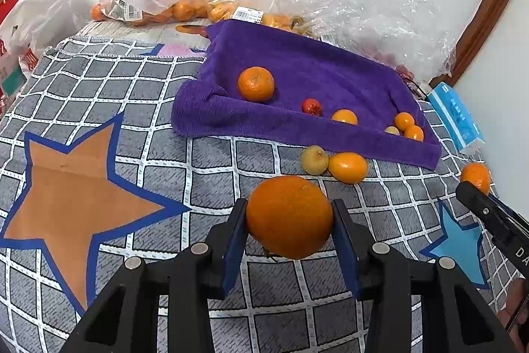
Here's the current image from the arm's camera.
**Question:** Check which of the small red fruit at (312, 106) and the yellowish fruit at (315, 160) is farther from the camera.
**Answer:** small red fruit

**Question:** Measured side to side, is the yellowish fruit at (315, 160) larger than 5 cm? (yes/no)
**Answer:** No.

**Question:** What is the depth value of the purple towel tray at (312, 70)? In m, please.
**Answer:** 0.353

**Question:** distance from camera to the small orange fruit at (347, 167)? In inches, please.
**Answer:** 8.6

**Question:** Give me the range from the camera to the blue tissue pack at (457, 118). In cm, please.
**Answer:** 38.1

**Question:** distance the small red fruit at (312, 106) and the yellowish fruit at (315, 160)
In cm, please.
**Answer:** 7.2

